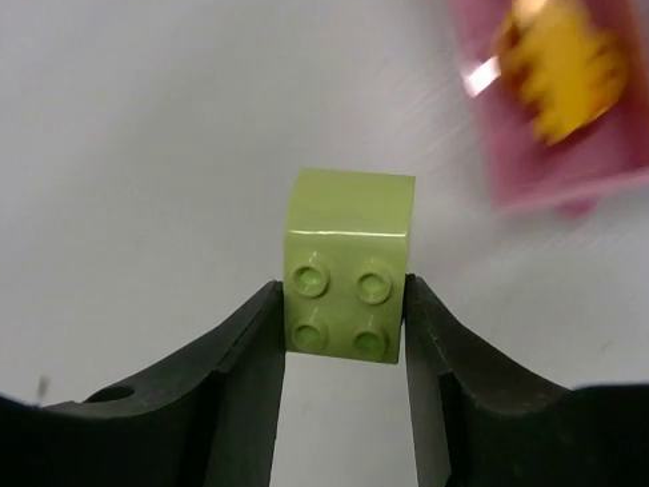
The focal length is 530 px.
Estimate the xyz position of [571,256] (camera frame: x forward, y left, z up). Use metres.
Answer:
(0.266, -0.129, -0.007)

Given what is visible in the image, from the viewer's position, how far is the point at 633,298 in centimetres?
26.0

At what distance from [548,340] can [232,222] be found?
0.190 meters

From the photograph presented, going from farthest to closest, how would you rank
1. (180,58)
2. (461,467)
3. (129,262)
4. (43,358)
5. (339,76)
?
(43,358)
(129,262)
(180,58)
(339,76)
(461,467)

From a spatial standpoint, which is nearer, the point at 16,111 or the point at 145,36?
the point at 145,36

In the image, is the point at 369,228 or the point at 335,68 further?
the point at 335,68

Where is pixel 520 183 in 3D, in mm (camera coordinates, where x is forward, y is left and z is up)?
(268, -103, 31)

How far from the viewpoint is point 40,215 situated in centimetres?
35.4

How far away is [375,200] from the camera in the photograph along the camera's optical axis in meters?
0.135

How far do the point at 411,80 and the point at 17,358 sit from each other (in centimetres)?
31.4

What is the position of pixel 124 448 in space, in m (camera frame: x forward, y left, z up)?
(0.050, 0.018, -0.019)

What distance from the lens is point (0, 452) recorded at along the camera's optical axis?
0.127ft

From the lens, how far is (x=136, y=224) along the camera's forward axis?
33.5 centimetres

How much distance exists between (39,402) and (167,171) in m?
0.182

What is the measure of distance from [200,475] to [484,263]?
0.234 metres

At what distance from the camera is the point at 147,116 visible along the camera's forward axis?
32.7cm

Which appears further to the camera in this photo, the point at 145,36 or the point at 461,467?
the point at 145,36

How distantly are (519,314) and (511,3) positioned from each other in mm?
163

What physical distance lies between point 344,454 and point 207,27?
0.863 ft

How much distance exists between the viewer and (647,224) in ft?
0.836

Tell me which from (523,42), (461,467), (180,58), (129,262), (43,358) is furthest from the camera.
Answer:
(43,358)

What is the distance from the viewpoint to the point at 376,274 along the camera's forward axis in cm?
12.8

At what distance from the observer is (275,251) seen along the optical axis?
12.26 inches
